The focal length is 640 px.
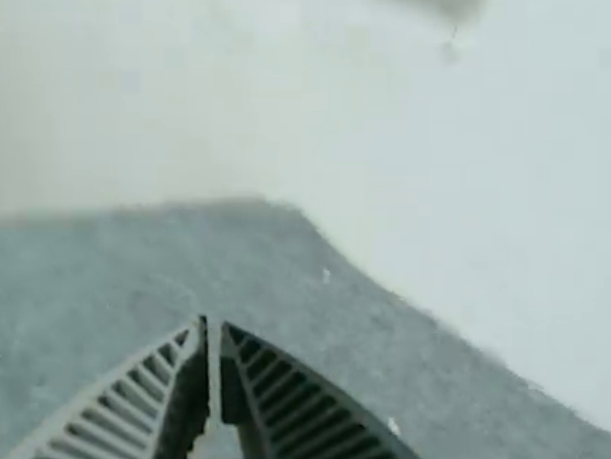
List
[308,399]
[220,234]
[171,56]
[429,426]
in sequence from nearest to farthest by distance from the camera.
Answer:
[308,399], [429,426], [220,234], [171,56]

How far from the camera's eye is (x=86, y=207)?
73.6 centimetres

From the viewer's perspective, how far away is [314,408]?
0.101m

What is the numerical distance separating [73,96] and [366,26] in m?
0.383

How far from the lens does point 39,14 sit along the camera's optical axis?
29.37 inches

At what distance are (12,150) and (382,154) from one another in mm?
531

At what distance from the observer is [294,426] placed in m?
0.098

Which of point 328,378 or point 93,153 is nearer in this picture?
point 328,378

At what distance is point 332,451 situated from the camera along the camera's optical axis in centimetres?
9.2

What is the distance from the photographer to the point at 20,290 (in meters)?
0.341

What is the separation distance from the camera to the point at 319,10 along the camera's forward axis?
1.734 ft

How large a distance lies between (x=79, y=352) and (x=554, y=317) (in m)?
0.311

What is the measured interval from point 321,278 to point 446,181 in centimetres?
11.7

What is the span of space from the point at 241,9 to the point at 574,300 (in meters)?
0.366

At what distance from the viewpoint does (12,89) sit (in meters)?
0.796

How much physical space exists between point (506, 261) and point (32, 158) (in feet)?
1.941

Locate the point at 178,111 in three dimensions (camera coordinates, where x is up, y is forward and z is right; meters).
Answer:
(0.117, 0.634, -0.126)

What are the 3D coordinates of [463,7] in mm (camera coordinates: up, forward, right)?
(156, 461, 111)

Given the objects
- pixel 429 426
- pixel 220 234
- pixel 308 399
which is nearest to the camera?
pixel 308 399

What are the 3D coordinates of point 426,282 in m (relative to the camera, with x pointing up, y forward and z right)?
(-0.041, 0.499, 0.093)

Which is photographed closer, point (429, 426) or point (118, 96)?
point (429, 426)

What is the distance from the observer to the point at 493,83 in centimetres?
45.4

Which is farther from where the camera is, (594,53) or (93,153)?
(93,153)
